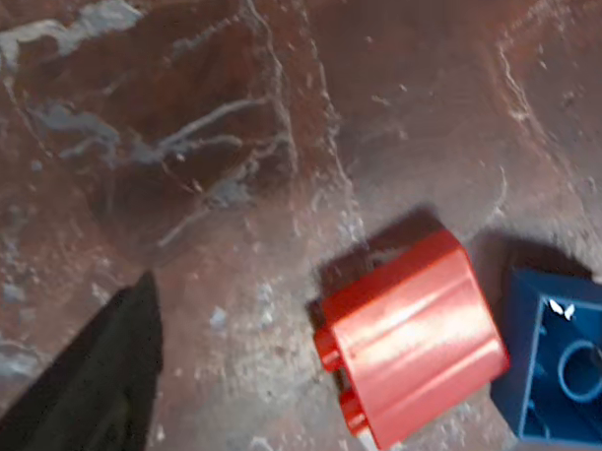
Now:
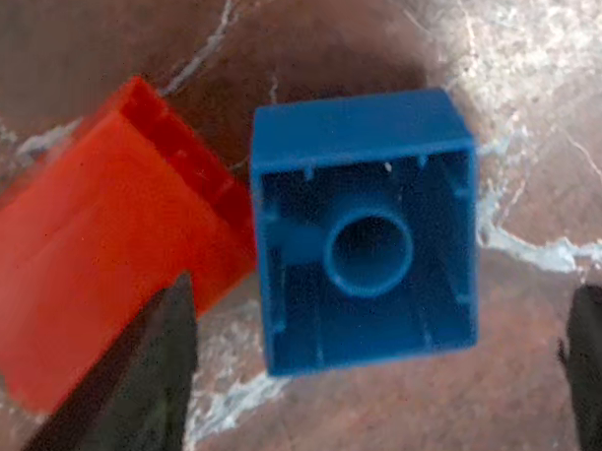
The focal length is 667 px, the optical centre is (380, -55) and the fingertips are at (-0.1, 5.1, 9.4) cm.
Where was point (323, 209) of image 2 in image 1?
[553, 339]
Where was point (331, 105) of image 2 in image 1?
[554, 277]
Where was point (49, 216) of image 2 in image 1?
[412, 299]
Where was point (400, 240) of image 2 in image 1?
[598, 369]
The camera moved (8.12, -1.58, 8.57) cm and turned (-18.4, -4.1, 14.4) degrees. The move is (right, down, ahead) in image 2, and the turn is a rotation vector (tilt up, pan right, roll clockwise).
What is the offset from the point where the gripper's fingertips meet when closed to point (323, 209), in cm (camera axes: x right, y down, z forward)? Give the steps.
In image 1: (553, 339)
Lens distortion: small
With the camera's turn undone = (553, 339) rotated by (18.4, 4.1, -14.4) degrees = (642, 43)
Parallax in x = 642 - 323 = 319 px
Pixels from centre = 642 - 380 = 262 px
Depth = (focal length · move right - pixels from centre · move ahead) / parallax = (667 · 8.12 - 262 · 8.57) / 319 = (5416.04 - 2245.34) / 319 = 3170.7 / 319 = 9.9 cm
Right of the camera ≈ -0.8 cm
Down from the camera ≈ 3.7 cm
Offset = (right, down, depth) - fingertips = (-0.8, 3.7, 9.9) - (-0.1, 5.1, 9.4) = (-0.7, -1.4, 0.5) cm
If I closed now, would that point be between the fingertips? maybe
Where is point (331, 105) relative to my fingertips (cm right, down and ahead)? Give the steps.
In image 1: (554, 277)
Lens distortion: small
With the camera's turn undone = (554, 277) rotated by (18.4, 4.1, -14.4) degrees = (635, -8)
Parallax in x = 635 - 331 = 304 px
Pixels from centre = 635 - 380 = 255 px
Depth = (focal length · move right - pixels from centre · move ahead) / parallax = (667 · 8.12 - 255 · 8.57) / 304 = (5416.04 - 2185.35) / 304 = 3230.69 / 304 = 10.6 cm
Right of the camera = (x - centre x) · depth / focal length = (331 - 380) · 10.6 / 667 = -0.8 cm
Down from the camera = (y - centre y) · depth / focal length = (105 - (-55)) · 10.6 / 667 = 2.5 cm
Offset = (right, down, depth) - fingertips = (-0.8, 2.5, 10.6) - (-0.1, 5.1, 9.4) = (-0.7, -2.6, 1.2) cm
If I closed now, would that point be between the fingertips? no
